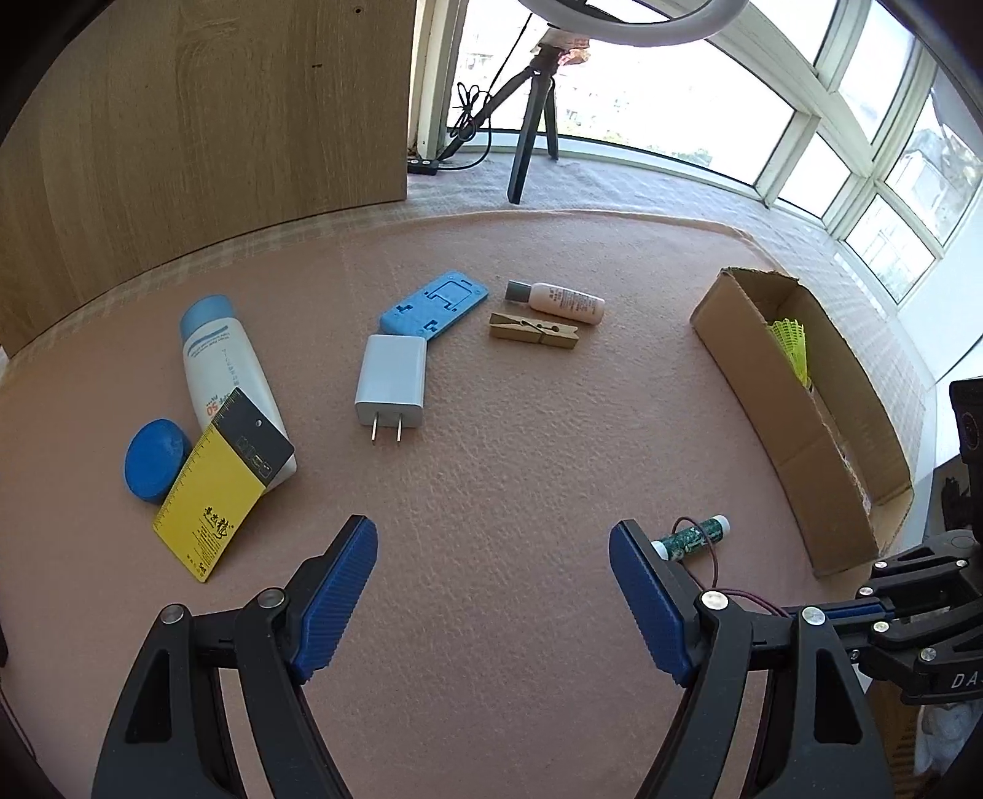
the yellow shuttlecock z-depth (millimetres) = 249
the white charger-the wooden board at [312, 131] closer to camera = white charger
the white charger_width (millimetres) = 35
